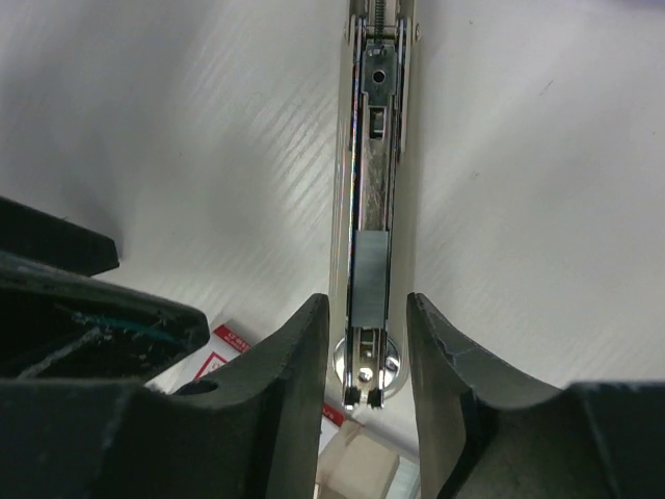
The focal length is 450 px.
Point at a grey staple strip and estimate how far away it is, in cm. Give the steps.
Position in the image: (372, 239)
Edge pixels: (367, 328), (371, 231)
Size in pixels = sqrt((371 - 367)**2 + (328 - 231)**2) = 97 px
Real size ~ 3.5 cm
Distance from the camera = focal length * real size / size in pixels = 450 * 3.5 / 97 = 16.2 cm
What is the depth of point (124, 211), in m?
0.19
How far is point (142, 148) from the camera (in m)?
0.19
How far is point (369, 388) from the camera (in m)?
0.16
